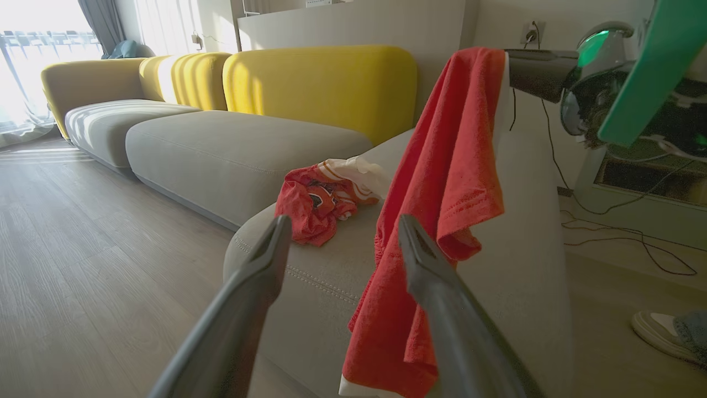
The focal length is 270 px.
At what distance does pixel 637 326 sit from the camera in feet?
2.26

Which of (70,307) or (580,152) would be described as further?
(580,152)

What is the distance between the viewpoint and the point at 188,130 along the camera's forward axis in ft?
3.72

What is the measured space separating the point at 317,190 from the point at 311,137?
59.3 cm

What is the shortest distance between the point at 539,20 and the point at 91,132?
8.205ft

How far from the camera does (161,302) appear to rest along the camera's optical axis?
78.7 centimetres

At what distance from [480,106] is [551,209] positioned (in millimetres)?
543

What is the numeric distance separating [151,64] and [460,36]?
2382 mm

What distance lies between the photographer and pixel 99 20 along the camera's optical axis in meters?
2.73

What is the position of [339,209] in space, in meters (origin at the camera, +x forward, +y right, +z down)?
(0.463, -0.021, 0.031)

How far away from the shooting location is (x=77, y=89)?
2043mm

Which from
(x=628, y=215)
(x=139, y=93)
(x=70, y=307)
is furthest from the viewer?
(x=139, y=93)

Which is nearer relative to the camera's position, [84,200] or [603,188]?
[603,188]

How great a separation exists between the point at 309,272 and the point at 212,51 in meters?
2.37

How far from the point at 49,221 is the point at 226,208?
1004mm

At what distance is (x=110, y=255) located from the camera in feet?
3.21

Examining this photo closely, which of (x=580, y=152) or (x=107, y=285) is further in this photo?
(x=580, y=152)

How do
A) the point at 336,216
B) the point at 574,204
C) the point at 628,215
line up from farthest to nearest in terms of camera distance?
the point at 574,204
the point at 628,215
the point at 336,216

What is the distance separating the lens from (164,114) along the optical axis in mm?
1556

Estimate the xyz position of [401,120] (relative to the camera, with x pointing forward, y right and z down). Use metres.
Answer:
(1.242, 0.231, -0.328)

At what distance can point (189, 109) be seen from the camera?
1680 millimetres

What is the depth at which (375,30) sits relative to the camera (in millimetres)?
1313

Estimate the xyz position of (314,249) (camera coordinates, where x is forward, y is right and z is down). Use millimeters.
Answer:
(442, -60, 94)
